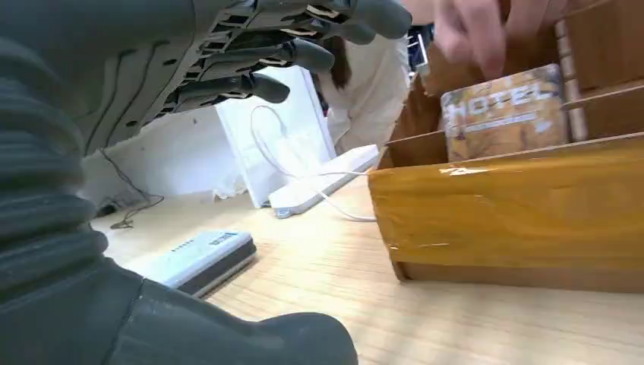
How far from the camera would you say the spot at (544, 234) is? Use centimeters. 14.8 centimeters
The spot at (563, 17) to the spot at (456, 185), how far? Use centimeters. 14.5 centimeters
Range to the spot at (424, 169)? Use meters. 0.169 meters
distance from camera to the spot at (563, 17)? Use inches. 8.1 inches
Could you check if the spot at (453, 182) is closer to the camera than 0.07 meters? No
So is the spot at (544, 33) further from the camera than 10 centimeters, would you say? Yes
